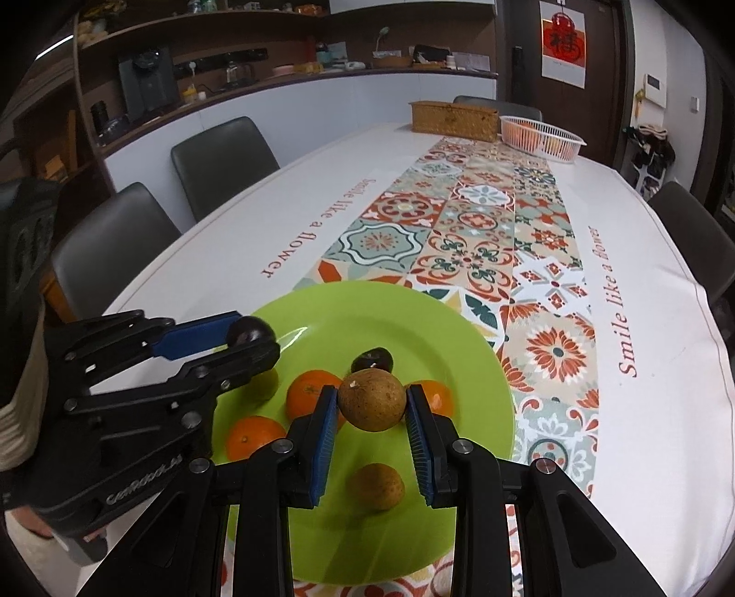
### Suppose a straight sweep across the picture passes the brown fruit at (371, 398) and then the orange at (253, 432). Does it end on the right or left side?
left

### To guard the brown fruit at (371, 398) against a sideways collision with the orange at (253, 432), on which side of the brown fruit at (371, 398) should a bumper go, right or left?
left

